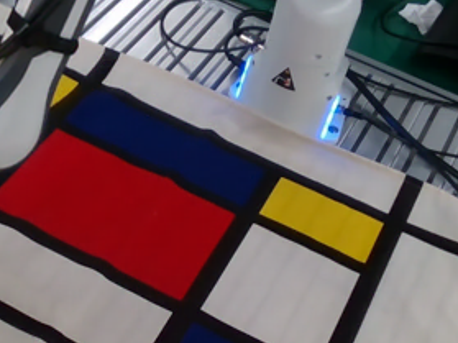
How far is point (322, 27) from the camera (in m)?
0.964
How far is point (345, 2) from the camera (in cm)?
95.8
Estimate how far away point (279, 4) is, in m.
0.990
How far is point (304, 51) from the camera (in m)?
0.998
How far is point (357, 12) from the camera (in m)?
0.977
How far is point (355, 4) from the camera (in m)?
0.969
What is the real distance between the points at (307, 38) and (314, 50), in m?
0.020
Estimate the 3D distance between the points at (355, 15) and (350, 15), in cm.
1.3
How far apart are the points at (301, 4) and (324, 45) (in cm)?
6.6
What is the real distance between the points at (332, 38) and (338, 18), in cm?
2.9
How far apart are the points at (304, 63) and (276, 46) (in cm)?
4.6
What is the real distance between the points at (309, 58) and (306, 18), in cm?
6.1
